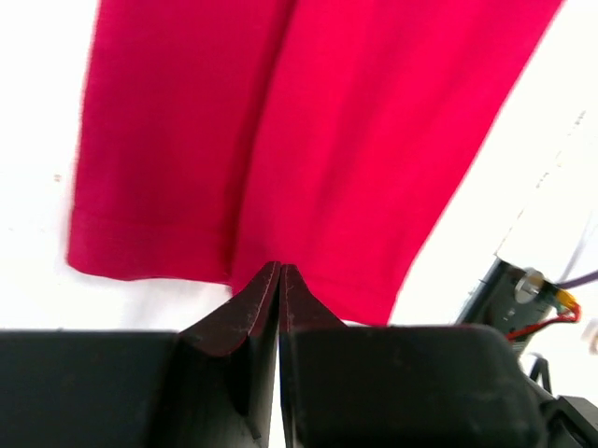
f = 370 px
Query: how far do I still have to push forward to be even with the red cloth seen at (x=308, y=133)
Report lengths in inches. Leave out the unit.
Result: 2.2
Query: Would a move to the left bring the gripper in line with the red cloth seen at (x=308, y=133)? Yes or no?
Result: no
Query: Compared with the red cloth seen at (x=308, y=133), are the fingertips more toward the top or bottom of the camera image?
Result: bottom
